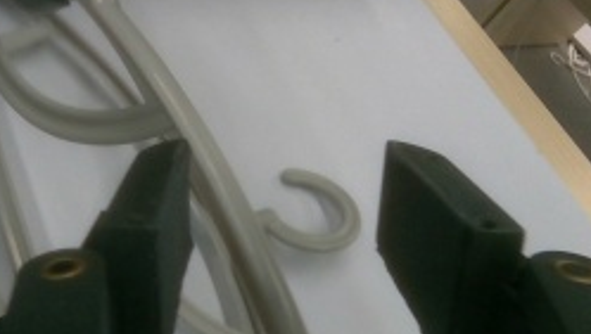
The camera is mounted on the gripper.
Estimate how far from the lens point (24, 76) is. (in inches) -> I'd say 10.9 inches.
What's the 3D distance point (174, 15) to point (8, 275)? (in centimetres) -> ~21.3 centimetres
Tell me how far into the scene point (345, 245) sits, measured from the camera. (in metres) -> 0.289 metres, roughly.
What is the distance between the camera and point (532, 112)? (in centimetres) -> It's 49.8 centimetres away.
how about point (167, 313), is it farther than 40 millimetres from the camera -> Yes
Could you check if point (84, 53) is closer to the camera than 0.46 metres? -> Yes
